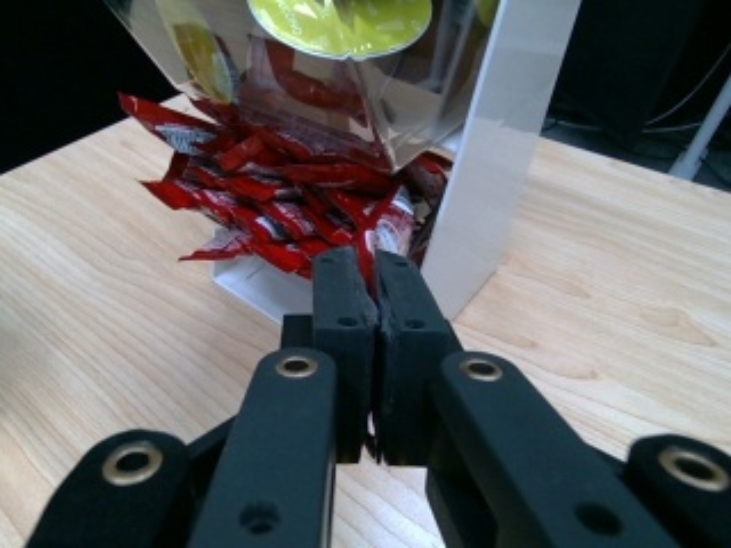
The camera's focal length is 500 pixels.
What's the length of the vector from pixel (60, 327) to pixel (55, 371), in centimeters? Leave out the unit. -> 3.3
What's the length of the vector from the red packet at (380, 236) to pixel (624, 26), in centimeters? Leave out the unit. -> 155.6
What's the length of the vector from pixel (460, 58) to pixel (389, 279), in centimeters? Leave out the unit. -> 11.3
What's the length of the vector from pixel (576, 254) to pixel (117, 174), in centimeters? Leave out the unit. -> 36.3
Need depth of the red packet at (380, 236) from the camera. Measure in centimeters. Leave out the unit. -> 18.4
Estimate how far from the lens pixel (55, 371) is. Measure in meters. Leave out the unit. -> 0.257
